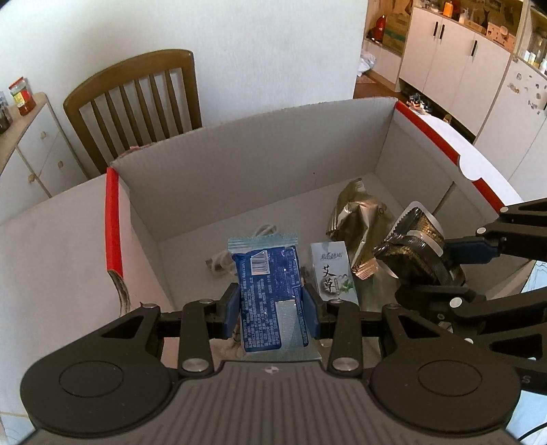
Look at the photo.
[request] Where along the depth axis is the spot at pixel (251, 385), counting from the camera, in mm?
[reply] 51 millimetres
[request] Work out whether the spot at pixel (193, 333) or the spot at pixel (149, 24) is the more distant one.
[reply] the spot at pixel (149, 24)
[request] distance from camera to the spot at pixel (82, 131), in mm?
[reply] 629 millimetres
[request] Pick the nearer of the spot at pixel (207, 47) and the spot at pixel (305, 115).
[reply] the spot at pixel (305, 115)
